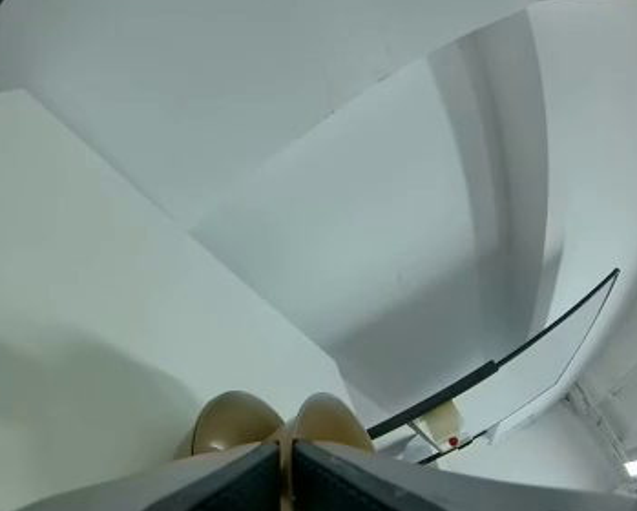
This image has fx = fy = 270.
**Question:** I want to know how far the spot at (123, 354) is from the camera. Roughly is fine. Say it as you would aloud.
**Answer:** fifteen centimetres

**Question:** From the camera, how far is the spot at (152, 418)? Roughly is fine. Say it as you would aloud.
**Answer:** fourteen centimetres

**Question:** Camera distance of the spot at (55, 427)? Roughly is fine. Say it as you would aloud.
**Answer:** eight centimetres

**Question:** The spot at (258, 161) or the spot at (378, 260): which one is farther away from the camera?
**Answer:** the spot at (378, 260)

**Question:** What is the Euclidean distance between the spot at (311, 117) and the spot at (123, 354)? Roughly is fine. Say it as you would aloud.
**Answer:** thirty-five centimetres

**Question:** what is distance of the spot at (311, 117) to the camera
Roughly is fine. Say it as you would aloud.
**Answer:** thirty-six centimetres

